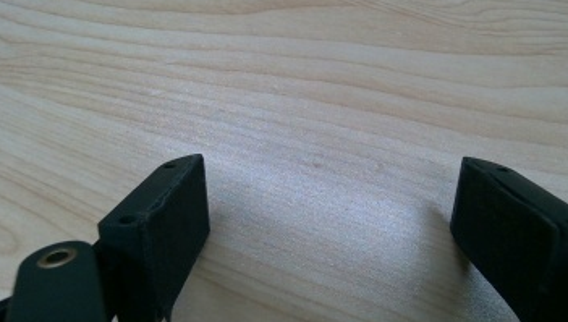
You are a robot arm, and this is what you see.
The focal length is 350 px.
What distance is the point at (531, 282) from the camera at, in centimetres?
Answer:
6.3 centimetres
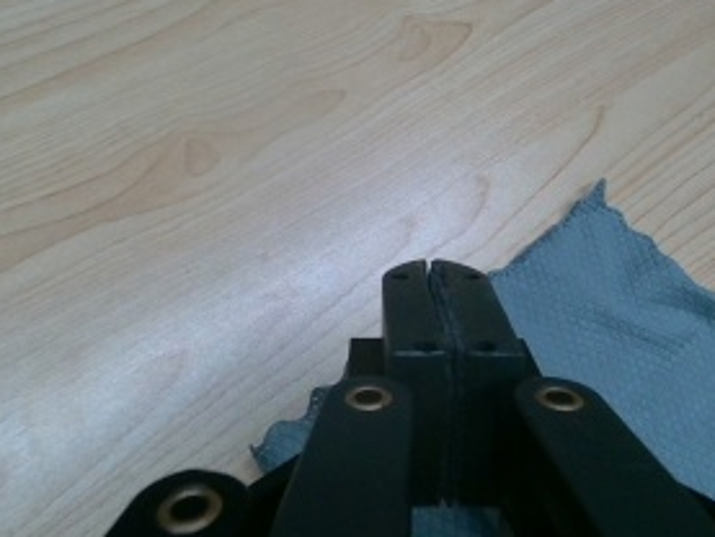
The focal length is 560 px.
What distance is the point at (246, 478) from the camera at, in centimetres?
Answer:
14.6 centimetres
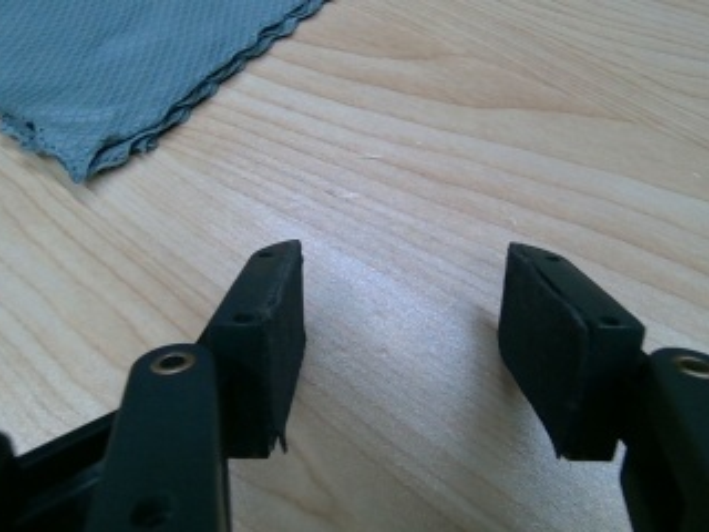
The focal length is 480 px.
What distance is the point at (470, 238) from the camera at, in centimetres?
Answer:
12.2 centimetres
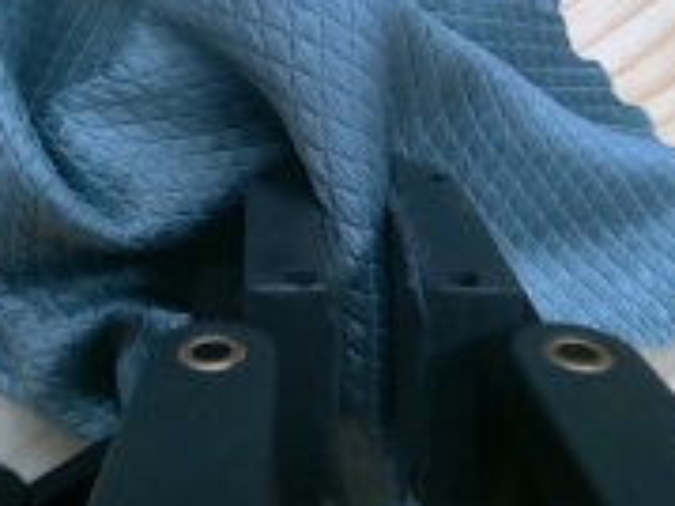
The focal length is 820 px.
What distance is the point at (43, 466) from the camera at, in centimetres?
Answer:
9.9 centimetres
